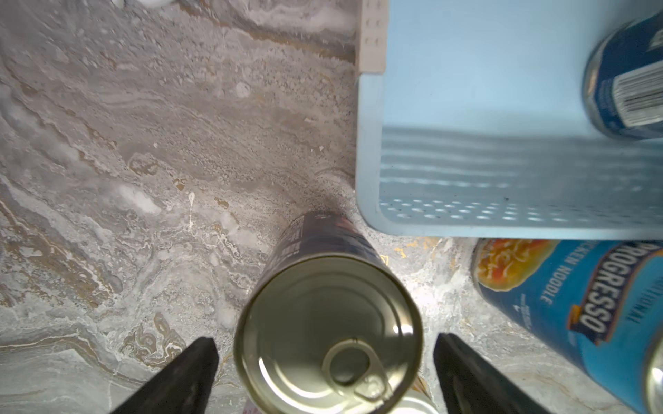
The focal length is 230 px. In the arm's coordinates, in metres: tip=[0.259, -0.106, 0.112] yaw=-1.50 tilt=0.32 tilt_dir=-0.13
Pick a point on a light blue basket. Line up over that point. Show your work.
Light blue basket: at (484, 157)
Spot straight below the gripper: (325, 343)
Offset right in the image ≈ 0.134 m
Offset up in the image ≈ 0.077 m
Image right, in the arm's axes = (cos(yaw), sin(yaw)) = (cos(-1.50), sin(-1.50)) = (0.071, -0.997)
Image up, in the arm's axes = (-sin(yaw), cos(yaw)) = (0.997, 0.071)
Move = offset right × image right + offset up × image up = 0.134 × (0.071, -0.997) + 0.077 × (0.997, 0.071) = (0.086, -0.128) m
Target = tip + move = (0.259, -0.106) + (0.086, -0.128) = (0.345, -0.234) m
Length of the move = √(0.086² + (-0.128)²) = 0.154 m
Lined up already (within 0.02 m)? 0.154 ≥ 0.02, so no
